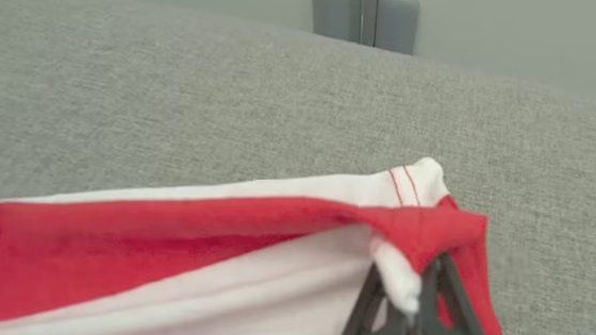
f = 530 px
Is it more than 5 inches from the camera to the point at (16, 99)? Yes or no? yes
Measure the straight-line distance from the point at (59, 187) to the point at (16, 99). (Unit: inches) Answer in a sentence. distance from the point at (59, 187) to the point at (16, 99) is roughly 2.1 inches
How far away from the viewer does the point at (59, 187) sit? (Unit: inches) Answer in a sentence. In this image, the depth of the point at (59, 187) is roughly 7.4 inches.
the depth at the point at (540, 107)? (Unit: inches) Answer in a sentence. From the viewpoint of this photo, the point at (540, 107) is 8.7 inches away.
Let me know the depth of the point at (117, 112). (Unit: inches) Answer in a sentence. Relative to the camera, the point at (117, 112) sits at a depth of 8.5 inches.
the point at (265, 173) or the point at (18, 17) nearer to camera
Answer in a sentence. Comparing the point at (265, 173) and the point at (18, 17), the smaller distance from the camera belongs to the point at (265, 173).
Camera-to-point at (514, 205) range? (Unit: inches) Answer in a sentence. The camera sees the point at (514, 205) at a depth of 7.1 inches.
